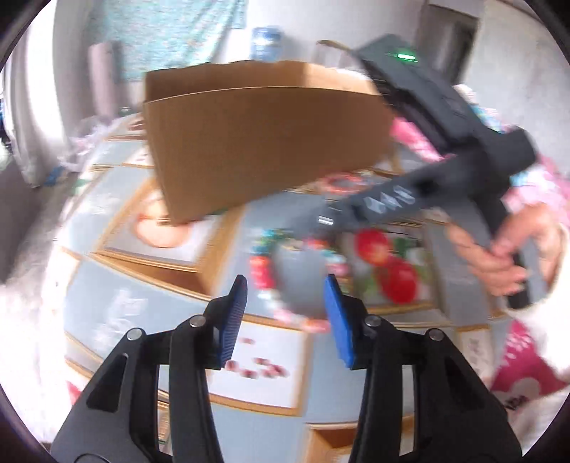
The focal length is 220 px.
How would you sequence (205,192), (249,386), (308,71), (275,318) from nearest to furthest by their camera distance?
(249,386), (275,318), (205,192), (308,71)

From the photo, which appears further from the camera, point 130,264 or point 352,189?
point 352,189

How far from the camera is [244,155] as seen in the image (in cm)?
17.7

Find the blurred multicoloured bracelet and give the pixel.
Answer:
[260, 270]

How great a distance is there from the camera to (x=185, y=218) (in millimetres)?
190

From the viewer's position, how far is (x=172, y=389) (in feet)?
0.150

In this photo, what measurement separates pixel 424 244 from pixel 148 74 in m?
0.436

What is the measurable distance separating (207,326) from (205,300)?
2.97 inches

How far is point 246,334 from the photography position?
136mm

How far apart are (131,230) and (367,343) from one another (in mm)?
212

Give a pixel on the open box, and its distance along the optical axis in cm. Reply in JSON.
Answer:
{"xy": [256, 142], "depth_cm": 17.4}

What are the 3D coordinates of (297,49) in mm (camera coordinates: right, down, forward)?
(139, -1829, 1627)

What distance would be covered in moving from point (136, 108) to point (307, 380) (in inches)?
87.93

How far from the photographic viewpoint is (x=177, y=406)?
0.133 ft

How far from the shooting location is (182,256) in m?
0.169

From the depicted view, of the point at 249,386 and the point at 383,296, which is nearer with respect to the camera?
the point at 249,386

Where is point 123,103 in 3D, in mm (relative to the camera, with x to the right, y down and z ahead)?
(-1433, -1155, 1304)

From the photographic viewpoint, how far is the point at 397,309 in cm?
16.0

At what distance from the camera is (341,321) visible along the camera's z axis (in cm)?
8.7
